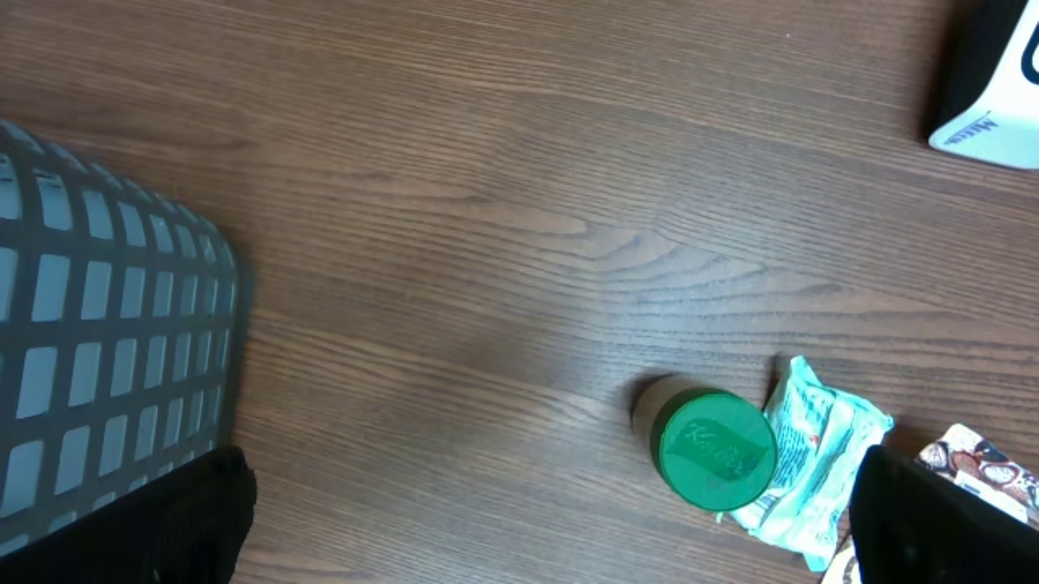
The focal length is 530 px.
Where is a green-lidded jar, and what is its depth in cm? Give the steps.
Pixel: (702, 429)
Edge pixels: (678, 493), (728, 392)
Size in pixels = sqrt((728 - 678)^2 + (493 - 392)^2) = 113 px
Physical size: about 6.2 cm
Distance from the camera = focal length * physical size / size in pixels = 530 * 6.2 / 113 = 29.1 cm
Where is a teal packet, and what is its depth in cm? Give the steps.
Pixel: (828, 424)
Edge pixels: (771, 542), (840, 392)
Size in pixels = sqrt((840 - 771)^2 + (542 - 392)^2) = 165 px
Physical size: about 11.1 cm
Distance from the camera = focal length * physical size / size in pixels = 530 * 11.1 / 165 = 35.7 cm
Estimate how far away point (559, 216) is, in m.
0.384
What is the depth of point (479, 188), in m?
0.387
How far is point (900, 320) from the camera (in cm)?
37.2
